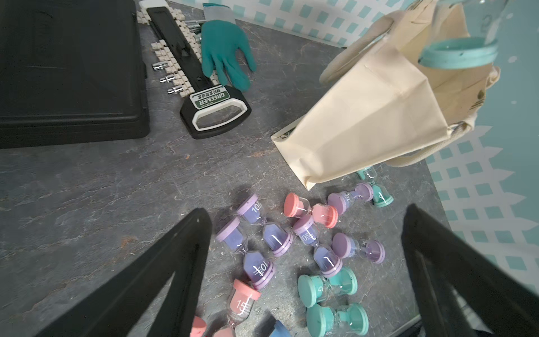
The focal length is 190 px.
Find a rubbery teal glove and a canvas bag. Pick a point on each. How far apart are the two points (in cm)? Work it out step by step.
Rubbery teal glove: at (225, 49), depth ≈ 36.6 cm
Canvas bag: at (370, 116), depth ≈ 23.7 cm
Difference in the image plane ≈ 26.1 cm
Depth difference = 36.6 − 23.7 = 12.9 cm
Straight-line distance = √(difference in the image plane² + depth difference²) = √(26.1² + 12.9²) = 29.1 cm
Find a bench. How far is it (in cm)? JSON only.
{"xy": [87, 189], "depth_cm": 26.0}
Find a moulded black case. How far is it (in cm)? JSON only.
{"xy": [66, 66], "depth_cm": 24.1}
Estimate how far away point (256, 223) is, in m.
0.330
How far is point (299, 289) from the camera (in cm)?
32.7
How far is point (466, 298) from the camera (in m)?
0.060
